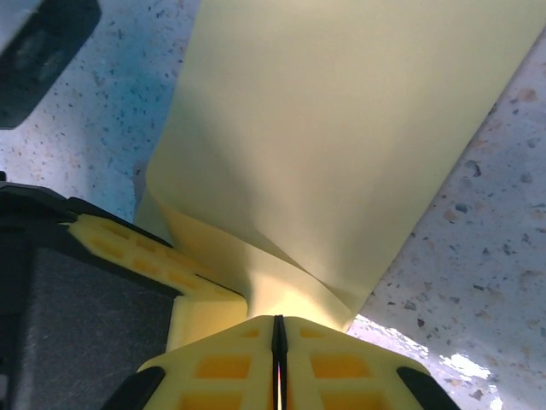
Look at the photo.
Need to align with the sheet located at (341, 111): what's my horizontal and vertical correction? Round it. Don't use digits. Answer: Two centimetres right; five centimetres up.
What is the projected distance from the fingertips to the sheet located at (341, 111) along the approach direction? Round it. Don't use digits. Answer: Three centimetres.
